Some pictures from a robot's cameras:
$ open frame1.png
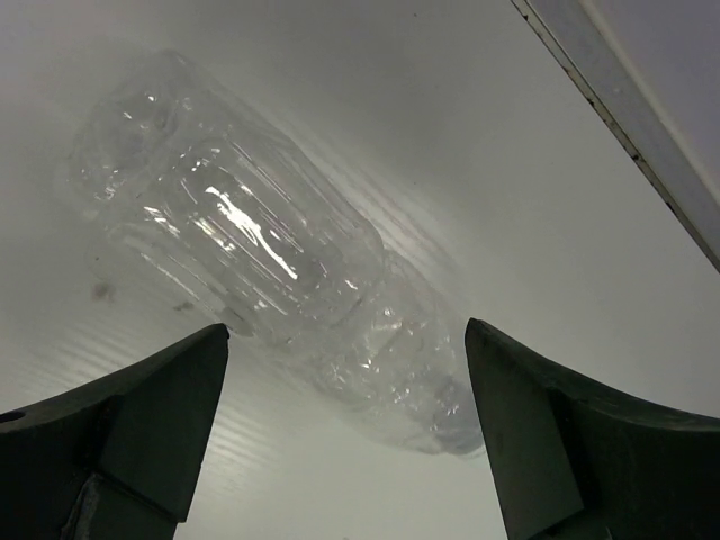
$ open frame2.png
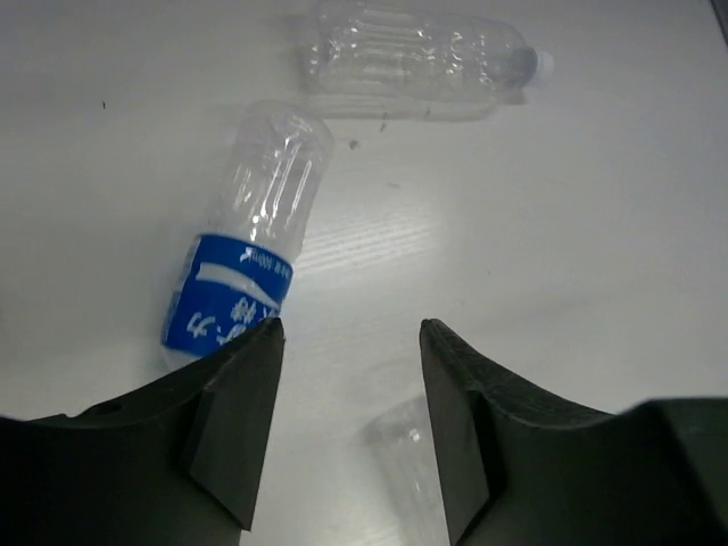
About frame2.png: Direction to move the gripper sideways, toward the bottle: left.
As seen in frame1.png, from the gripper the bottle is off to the left.
